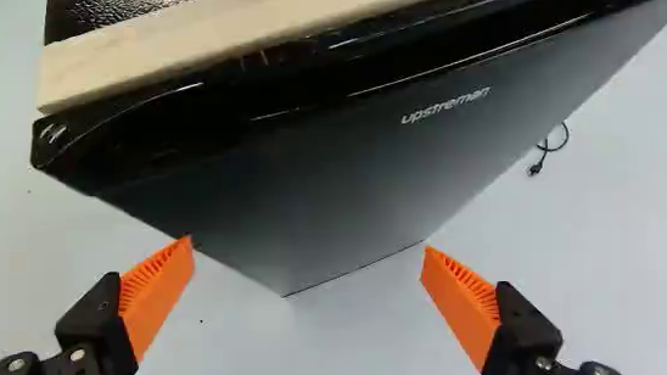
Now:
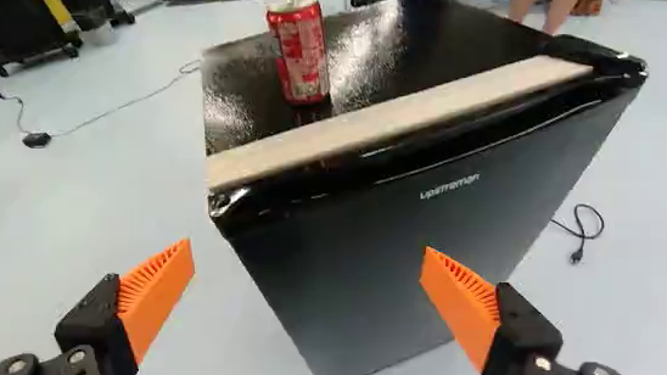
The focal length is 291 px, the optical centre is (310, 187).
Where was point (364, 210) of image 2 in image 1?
[317, 140]
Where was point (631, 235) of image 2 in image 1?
[590, 149]
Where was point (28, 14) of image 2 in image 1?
out of view
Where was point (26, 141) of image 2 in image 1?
out of view
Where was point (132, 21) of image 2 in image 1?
out of view
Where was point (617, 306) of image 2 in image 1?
[562, 216]
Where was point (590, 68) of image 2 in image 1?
out of view
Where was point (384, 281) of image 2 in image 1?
[343, 215]
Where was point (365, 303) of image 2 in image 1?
[322, 236]
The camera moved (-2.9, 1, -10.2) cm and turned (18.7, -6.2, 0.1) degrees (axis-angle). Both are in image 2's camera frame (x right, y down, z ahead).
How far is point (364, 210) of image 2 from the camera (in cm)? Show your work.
Match in image 1: (317, 140)
Lens distortion: small
Corrected for the turn = (317, 140) rotated by (-18.7, 6.2, -0.1) degrees = (349, 236)
Parallax in y = 236 - 210 = 26 px
Pixels from centre = 236 - 187 = 49 px
Depth = (focal length * move down - pixels from centre * move ahead) / parallax = (291 * 1 - 49 * (-10.2)) / 26 = (291 - (-499.8)) / 26 = 790.8 / 26 = 30.4 cm
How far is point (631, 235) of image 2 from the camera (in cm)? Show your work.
Match in image 1: (590, 149)
Lens distortion: too large to triangulate
Depth ≈ 100.1 cm
